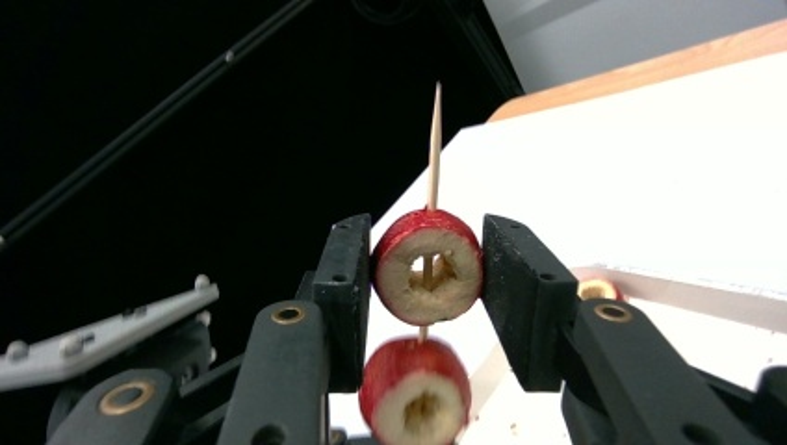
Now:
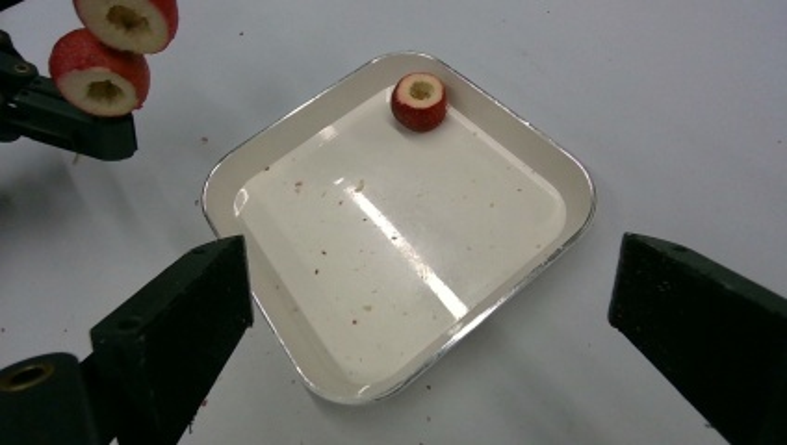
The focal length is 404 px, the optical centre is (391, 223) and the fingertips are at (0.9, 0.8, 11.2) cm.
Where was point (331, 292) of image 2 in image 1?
out of view
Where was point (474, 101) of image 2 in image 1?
[652, 285]
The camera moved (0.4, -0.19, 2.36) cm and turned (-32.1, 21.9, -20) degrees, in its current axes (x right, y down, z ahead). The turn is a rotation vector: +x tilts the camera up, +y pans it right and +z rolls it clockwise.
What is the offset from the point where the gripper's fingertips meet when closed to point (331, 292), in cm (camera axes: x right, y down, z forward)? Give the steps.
In image 1: out of view, so can't triangulate
Depth ≈ 18.4 cm
Right of the camera = (x - centre x) × depth / focal length = (331 - 391) × 18.4 / 404 = -2.7 cm
Down from the camera = (y - centre y) × depth / focal length = (292 - 223) × 18.4 / 404 = 3.1 cm
From the fingertips = (right, down, depth) - fingertips = (-2.7, 3.1, 18.4) - (0.9, 0.8, 11.2) = (-3.6, 2.3, 7.2) cm
Is that point where the fingertips would close? no
